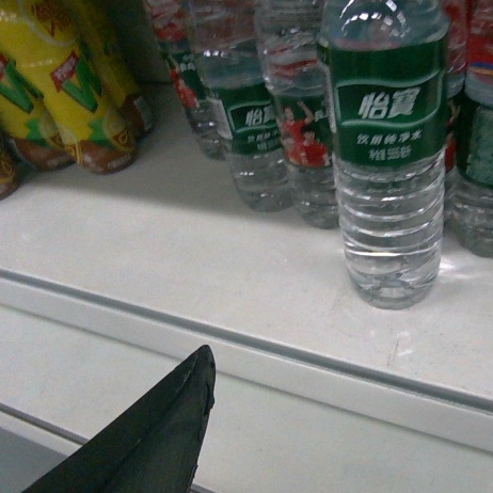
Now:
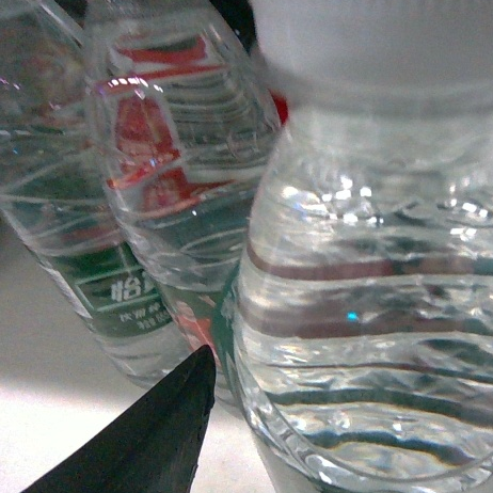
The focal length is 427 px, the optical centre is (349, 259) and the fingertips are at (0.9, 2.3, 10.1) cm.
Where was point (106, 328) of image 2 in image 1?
[239, 146]
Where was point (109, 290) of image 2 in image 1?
[245, 116]
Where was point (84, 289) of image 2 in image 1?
[233, 115]
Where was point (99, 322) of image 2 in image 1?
[236, 142]
